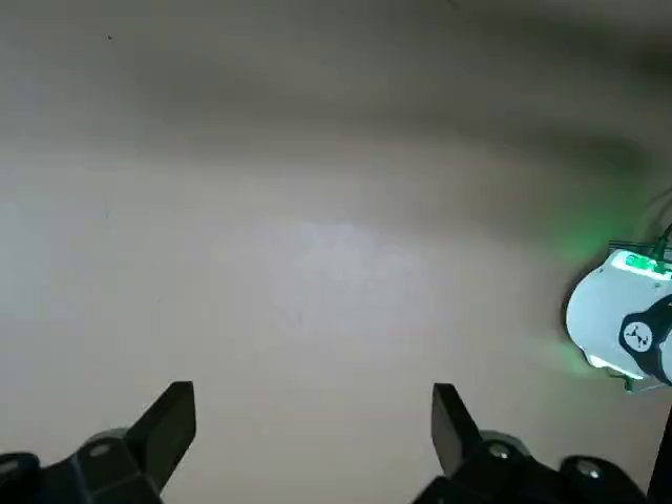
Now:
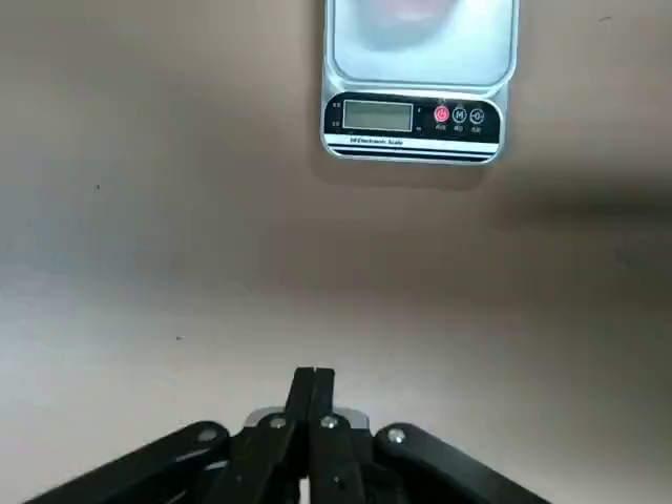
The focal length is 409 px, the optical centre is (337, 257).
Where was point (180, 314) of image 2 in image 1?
[110, 15]
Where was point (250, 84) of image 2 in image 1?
out of view
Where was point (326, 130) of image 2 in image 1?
out of view
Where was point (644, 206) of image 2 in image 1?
out of view
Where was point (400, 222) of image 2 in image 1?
out of view
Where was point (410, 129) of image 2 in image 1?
out of view
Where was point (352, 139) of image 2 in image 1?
out of view
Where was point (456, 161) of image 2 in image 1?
out of view
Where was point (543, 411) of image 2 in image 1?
[394, 118]
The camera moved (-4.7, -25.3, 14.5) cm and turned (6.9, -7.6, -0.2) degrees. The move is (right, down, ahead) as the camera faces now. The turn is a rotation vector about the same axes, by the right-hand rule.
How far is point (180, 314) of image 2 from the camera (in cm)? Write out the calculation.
Same point in image 1: (110, 15)
Lens distortion: small
Corrected for the turn = (110, 15) rotated by (-6.9, 7.6, 0.2) degrees = (188, 88)
Shift in y = 88 − 314 = -226 px
Pixels from centre = 88 − 257 = -169 px
Depth = (focal length × move down − pixels from centre × move ahead) ÷ shift = (409 × (-25.3) − (-169) × 14.5) ÷ (-226) = (-10347.7 − (-2450.5)) ÷ (-226) = -7897.2 ÷ (-226) = 34.9 cm
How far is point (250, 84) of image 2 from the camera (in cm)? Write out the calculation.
Same point in image 1: out of view, so can't triangulate
Estimated depth ≈ 33.3 cm
